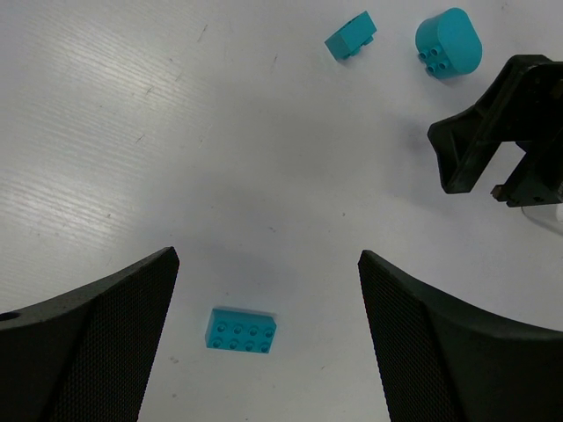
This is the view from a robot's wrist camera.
Would you say the small teal brick located at x=241, y=331 is less than 13 cm from the gripper's fingertips?
(A) No (B) Yes
A
Would you say the teal rounded lego located at x=449, y=43 is less than 20 cm from the gripper's fingertips?
(A) No (B) Yes
A
